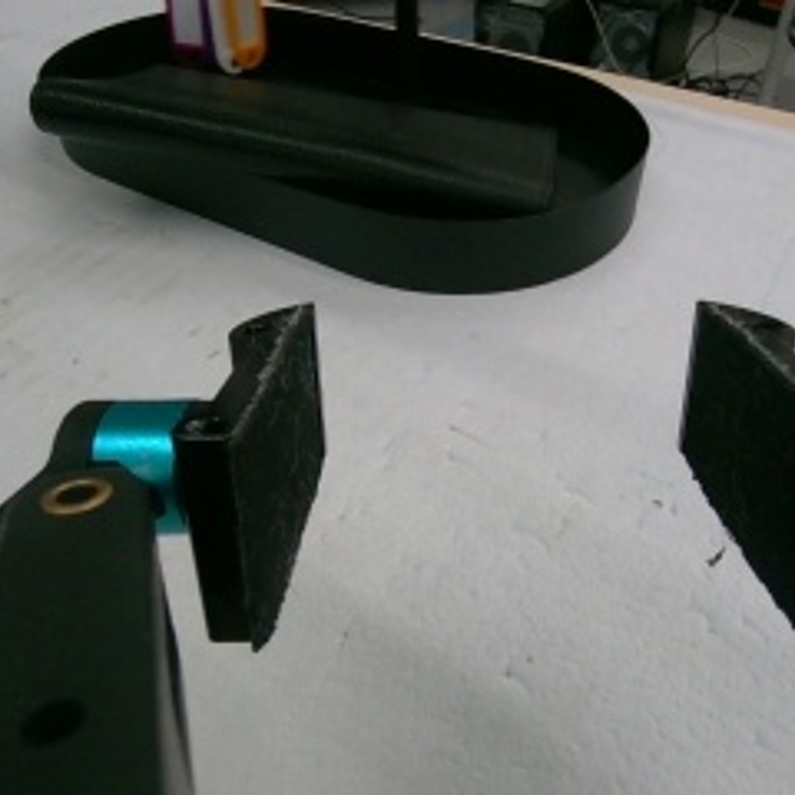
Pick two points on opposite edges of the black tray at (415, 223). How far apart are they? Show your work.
Physical size: about 22.0 cm
Edges: (39, 81), (631, 209)
Size in the image = sqrt((631 - 39)^2 + (209 - 81)^2) = 606 px
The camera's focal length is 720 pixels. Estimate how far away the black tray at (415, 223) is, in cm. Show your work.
Depth = focal length * physical size / size in the image = 720 * 22.0 / 606 = 26.1 cm
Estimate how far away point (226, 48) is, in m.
0.37
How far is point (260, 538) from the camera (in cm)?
8.8
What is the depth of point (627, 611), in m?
0.17
